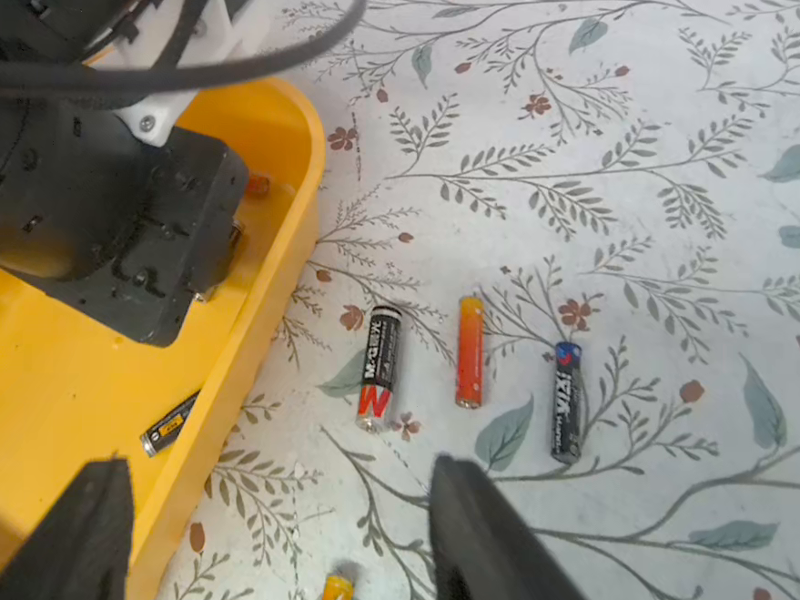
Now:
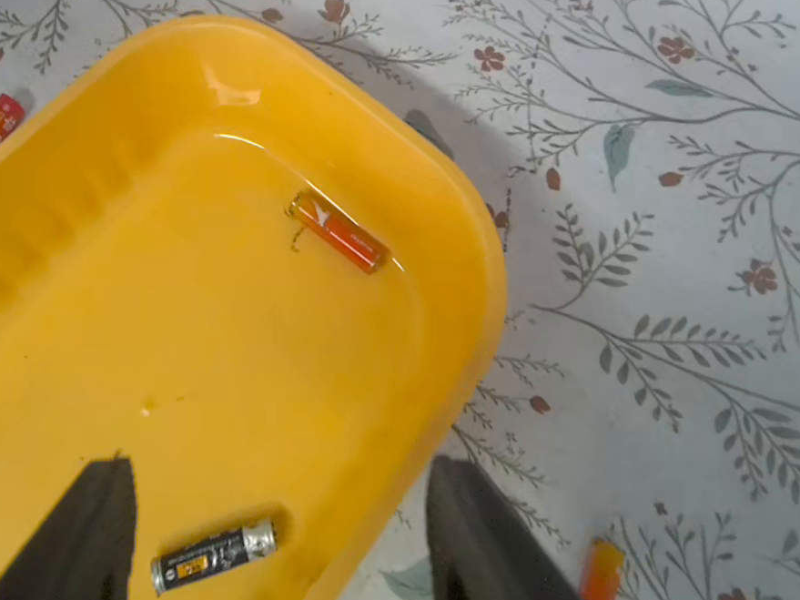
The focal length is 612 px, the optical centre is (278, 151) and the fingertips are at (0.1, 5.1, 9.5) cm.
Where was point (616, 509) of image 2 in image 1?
[474, 281]
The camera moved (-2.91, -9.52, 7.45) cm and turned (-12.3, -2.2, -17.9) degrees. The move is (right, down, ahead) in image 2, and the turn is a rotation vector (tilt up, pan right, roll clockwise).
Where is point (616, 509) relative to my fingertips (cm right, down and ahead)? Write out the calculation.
In image 1: (474, 281)
Lens distortion: small
Corrected for the turn = (474, 281) rotated by (12.3, 2.2, 17.9) degrees = (465, 207)
Parallax in y = 207 - 509 = -302 px
Pixels from centre = 207 - 151 = 56 px
Depth = (focal length · move down - pixels from centre · move ahead) / parallax = (612 · (-9.52) - 56 · 7.45) / (-302) = (-5826.24 - 417.2) / (-302) = -6243.44 / (-302) = 20.7 cm
Right of the camera ≈ 11.5 cm
Down from the camera ≈ 11.3 cm
From the fingertips = (right, down, depth) - fingertips = (11.5, 11.3, 20.7) - (0.1, 5.1, 9.5) = (11.4, 6.2, 11.2) cm
If I closed now, would that point be between the fingertips? no
